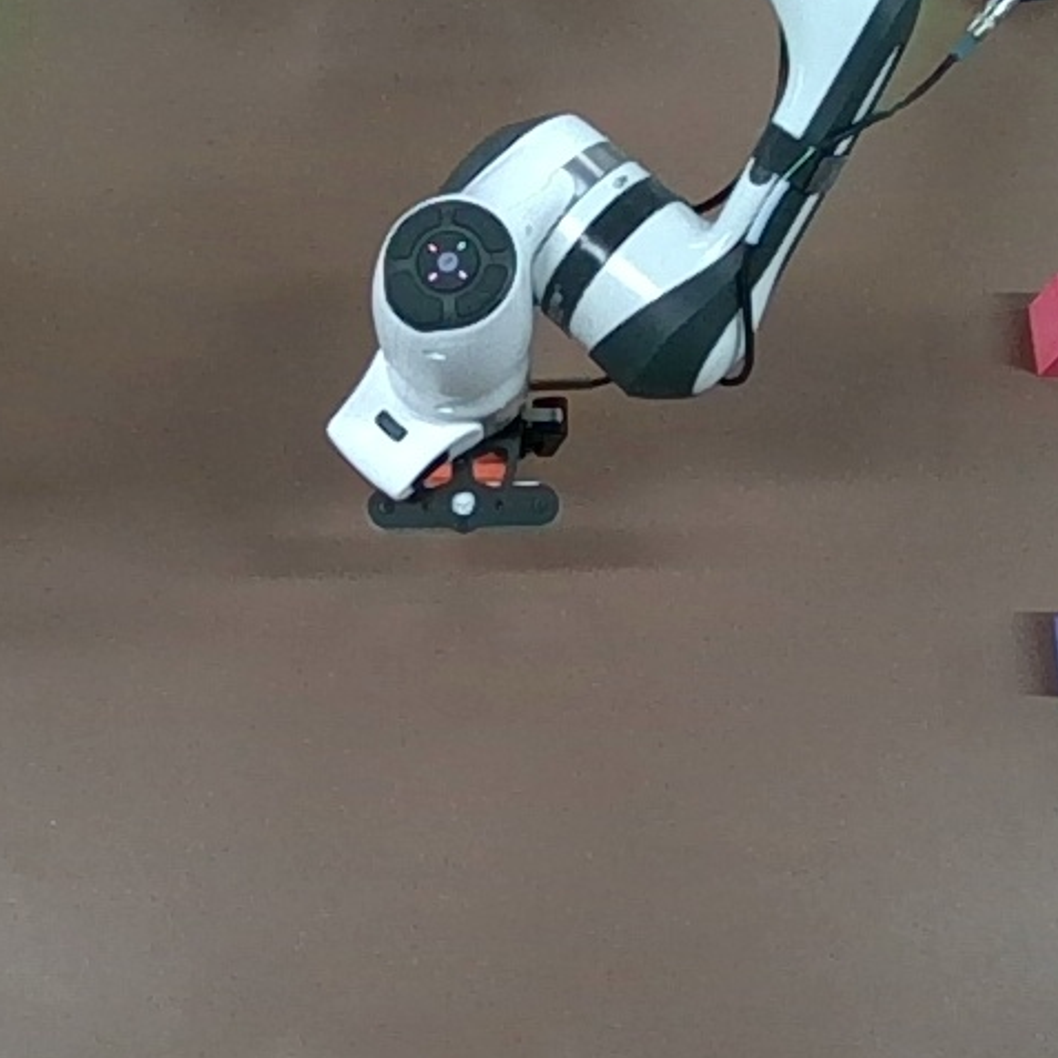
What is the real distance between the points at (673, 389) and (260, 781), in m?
0.453
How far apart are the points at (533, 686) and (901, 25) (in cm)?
54.6
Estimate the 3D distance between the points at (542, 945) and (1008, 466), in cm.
50.7
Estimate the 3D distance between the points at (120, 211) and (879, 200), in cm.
62.8
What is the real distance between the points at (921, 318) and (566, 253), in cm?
51.2
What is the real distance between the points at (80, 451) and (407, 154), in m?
0.367
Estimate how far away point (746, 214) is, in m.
0.748
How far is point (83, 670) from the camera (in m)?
1.085
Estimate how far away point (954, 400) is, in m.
1.146
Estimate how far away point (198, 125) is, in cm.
124.4
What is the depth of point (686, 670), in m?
1.070
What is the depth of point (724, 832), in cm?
103.2
